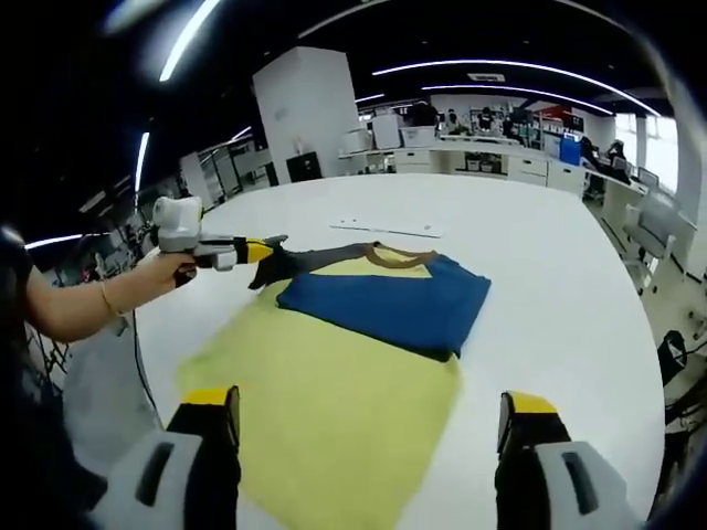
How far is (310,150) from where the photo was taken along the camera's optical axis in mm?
2554

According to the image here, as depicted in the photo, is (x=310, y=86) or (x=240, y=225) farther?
(x=310, y=86)

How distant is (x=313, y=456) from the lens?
0.563 ft

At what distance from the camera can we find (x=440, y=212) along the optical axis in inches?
21.76

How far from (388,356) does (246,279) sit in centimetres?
36.6

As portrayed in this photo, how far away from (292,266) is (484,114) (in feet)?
19.718

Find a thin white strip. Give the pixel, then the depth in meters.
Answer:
(387,230), 0.519 meters

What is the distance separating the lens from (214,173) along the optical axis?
444.4 cm

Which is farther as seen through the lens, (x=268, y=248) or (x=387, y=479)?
(x=268, y=248)

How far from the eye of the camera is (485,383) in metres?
0.201

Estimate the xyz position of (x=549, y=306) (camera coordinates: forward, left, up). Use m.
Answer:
(0.249, -0.257, -0.032)

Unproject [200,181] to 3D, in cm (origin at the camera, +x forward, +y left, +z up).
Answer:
(423.2, 399.1, 248.3)

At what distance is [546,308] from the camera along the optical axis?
248 mm

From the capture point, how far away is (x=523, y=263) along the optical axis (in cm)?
33.6

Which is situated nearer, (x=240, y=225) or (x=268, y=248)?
(x=268, y=248)

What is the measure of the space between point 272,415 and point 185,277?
0.231 metres

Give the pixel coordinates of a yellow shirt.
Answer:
(333, 398)

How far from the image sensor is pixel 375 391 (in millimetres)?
220

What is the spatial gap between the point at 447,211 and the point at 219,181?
5997mm
